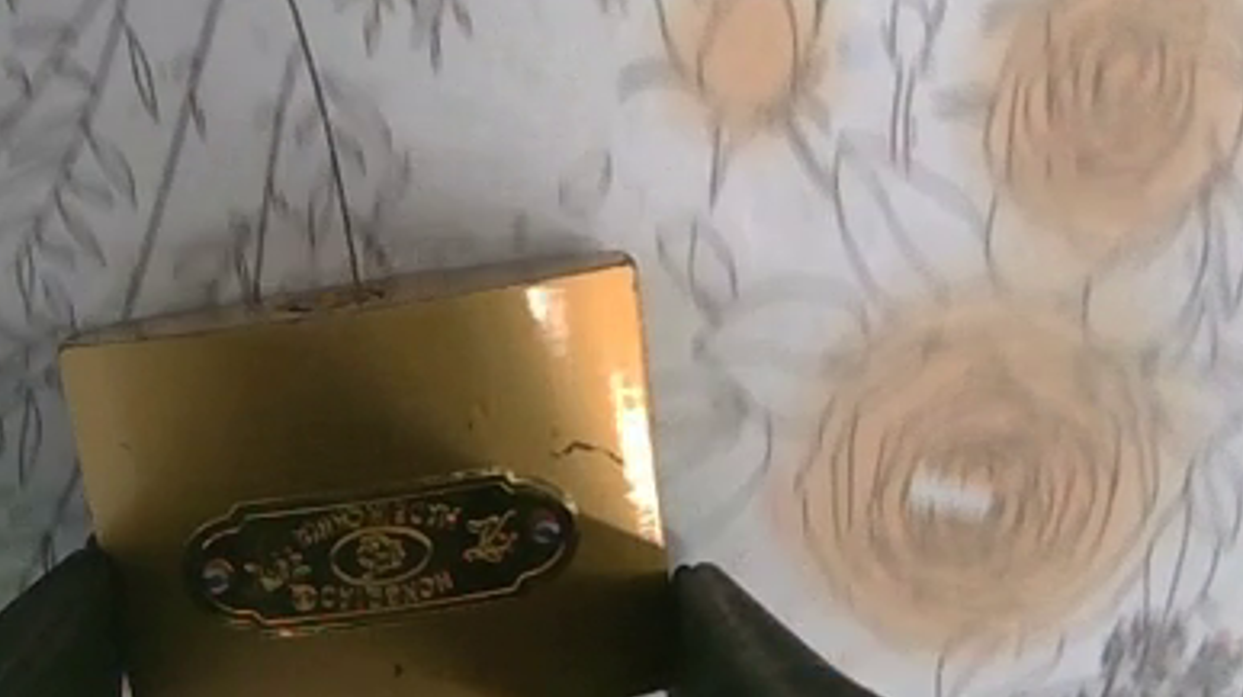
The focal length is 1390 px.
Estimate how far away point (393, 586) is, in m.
0.136
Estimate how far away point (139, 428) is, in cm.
13.4
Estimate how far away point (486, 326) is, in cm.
13.1
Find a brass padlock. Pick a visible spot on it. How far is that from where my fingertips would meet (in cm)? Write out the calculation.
Where the fingertips would meet: pixel (403, 584), depth ≈ 14.9 cm
Brass padlock: pixel (364, 451), depth ≈ 13.3 cm
Forward = object depth - fingertip depth = 13.3 - 14.9 = -1.6 cm
Right of the fingertips ≈ -0.4 cm
Down from the fingertips ≈ -1.5 cm
Total distance = √(forward² + right² + down²) = √((-1.6)² + (-0.4)² + (-1.5)²) = 2.2 cm
